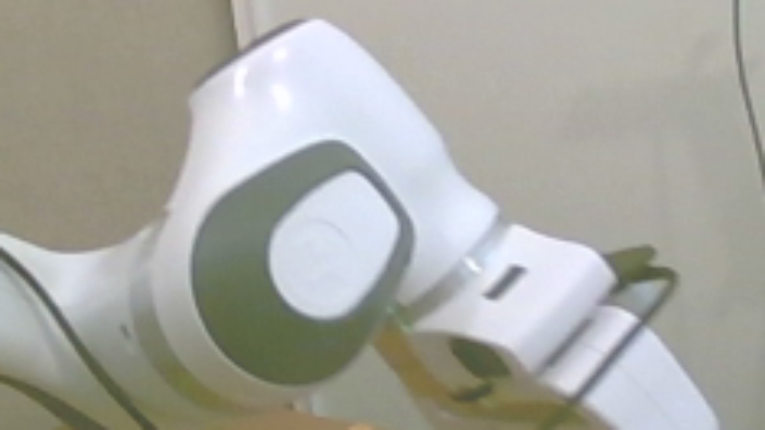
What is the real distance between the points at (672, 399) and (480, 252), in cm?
10.4
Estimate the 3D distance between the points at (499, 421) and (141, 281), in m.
0.20
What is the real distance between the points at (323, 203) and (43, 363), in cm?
15.4
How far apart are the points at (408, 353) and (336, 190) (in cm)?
10.2
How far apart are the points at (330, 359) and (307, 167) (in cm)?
7.8
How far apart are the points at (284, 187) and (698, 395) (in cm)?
19.3
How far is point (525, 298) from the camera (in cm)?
54.0
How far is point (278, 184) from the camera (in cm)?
50.3
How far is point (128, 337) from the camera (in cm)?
52.5
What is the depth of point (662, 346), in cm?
53.0
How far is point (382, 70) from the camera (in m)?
0.57
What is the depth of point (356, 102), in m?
0.54
